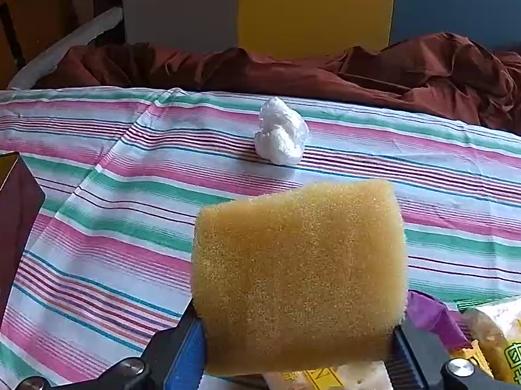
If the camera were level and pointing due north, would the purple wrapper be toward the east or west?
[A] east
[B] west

[A] east

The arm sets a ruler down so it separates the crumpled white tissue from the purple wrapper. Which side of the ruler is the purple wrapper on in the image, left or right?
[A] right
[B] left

[A] right

